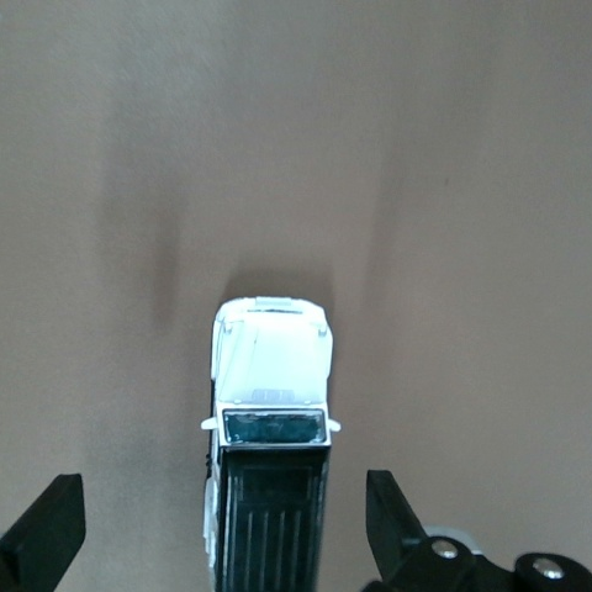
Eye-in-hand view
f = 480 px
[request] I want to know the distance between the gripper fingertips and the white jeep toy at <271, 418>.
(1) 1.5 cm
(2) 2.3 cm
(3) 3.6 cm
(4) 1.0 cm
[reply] 3
